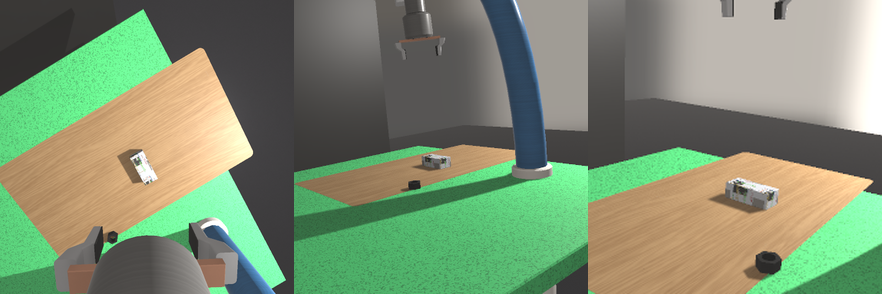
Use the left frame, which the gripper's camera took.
Report fingertip-to-box range. About 258 mm.
If I want the jaws centered on the nut vertically in the wrist view, how far up or down do I go? 208 mm down.
how much further forward from fingertips to the nut About 273 mm.
Which way should I jog the tool to line it up with the nut, left or right? Left.
